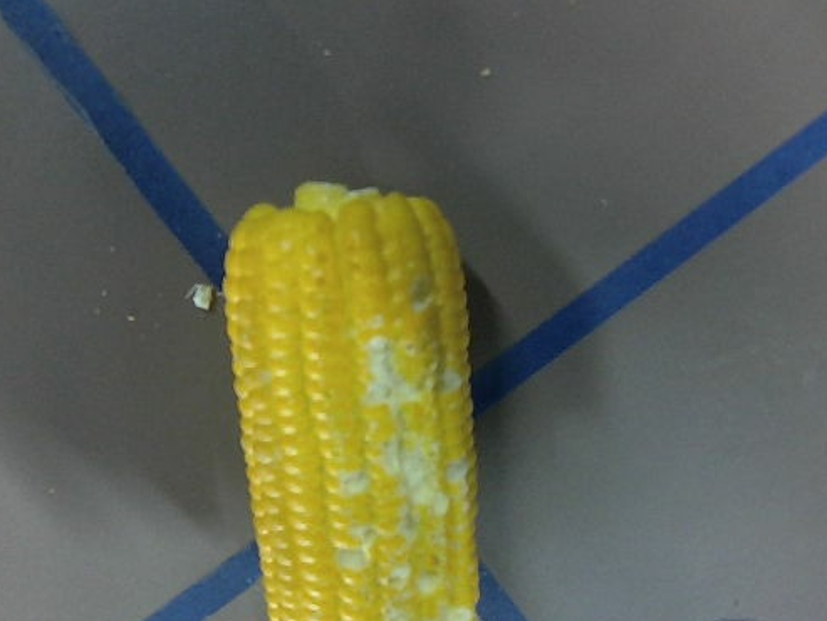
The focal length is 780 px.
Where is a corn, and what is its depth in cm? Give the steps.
Position in the image: (356, 494)
Edges: (249, 480), (475, 468)
Span in the image = √((475 - 249)² + (480 - 468)²) = 226 px
Actual span ≈ 4.9 cm
Depth = focal length · actual span / span in the image = 780 · 4.9 / 226 = 16.9 cm
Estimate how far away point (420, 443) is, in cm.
15.8
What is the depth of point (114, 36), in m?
0.18
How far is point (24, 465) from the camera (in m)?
0.19
